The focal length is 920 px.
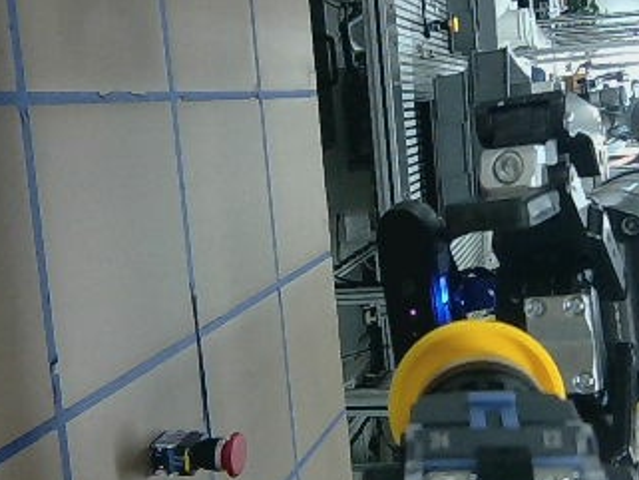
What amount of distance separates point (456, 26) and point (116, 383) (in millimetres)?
2004

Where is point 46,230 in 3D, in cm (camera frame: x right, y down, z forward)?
(-20.2, -0.8, 71.8)

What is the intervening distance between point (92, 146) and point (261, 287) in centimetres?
38.5

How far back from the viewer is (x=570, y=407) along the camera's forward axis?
0.15 meters

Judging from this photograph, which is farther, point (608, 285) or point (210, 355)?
point (210, 355)

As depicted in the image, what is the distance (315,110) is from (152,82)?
487 mm

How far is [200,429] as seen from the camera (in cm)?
95.1

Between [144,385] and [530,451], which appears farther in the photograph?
[144,385]

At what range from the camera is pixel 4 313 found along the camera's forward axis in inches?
26.26

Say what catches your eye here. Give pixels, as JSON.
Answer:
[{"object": "button", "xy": [472, 377]}]

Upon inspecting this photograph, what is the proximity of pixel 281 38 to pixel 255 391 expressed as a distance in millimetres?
461

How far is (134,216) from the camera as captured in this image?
843mm

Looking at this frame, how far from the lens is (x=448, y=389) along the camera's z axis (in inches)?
7.13

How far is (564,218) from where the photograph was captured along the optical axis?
256 millimetres

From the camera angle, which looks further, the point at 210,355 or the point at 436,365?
the point at 210,355

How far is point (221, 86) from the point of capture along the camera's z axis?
3.396ft

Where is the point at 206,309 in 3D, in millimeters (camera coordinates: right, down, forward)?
(-115, 71, 976)

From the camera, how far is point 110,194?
0.80 m
